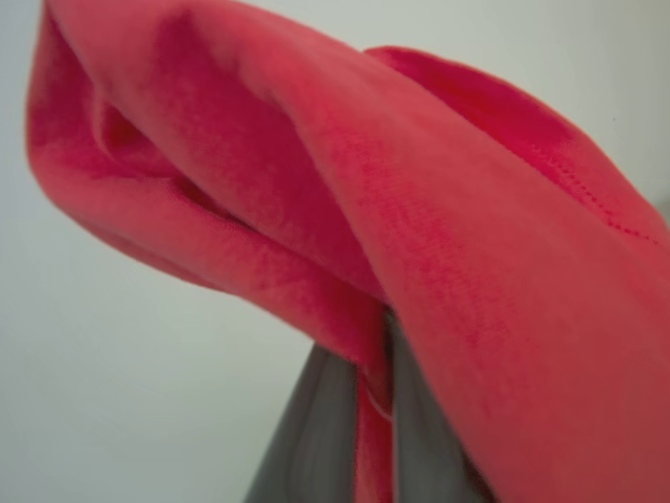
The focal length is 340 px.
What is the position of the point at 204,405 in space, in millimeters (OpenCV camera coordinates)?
(-168, 198, 455)

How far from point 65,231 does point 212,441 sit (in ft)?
1.067

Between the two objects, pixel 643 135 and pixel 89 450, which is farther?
pixel 643 135

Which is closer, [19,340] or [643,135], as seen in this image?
[19,340]

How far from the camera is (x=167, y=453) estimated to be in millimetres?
460

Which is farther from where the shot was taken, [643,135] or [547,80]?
[643,135]

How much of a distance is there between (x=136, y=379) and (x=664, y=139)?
935 mm

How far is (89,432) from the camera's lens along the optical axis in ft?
1.347

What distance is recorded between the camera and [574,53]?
18.23 inches

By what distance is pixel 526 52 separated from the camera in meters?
0.436

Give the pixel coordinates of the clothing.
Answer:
(435, 246)

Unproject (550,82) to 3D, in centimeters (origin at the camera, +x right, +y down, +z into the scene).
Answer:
(30.7, -24.1, 46.6)

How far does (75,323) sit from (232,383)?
188mm

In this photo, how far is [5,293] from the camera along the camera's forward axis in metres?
0.331

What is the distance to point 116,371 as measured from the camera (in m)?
0.398

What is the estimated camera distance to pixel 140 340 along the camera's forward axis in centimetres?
39.6

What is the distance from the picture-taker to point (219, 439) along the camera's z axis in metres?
0.483

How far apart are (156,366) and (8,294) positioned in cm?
15.8
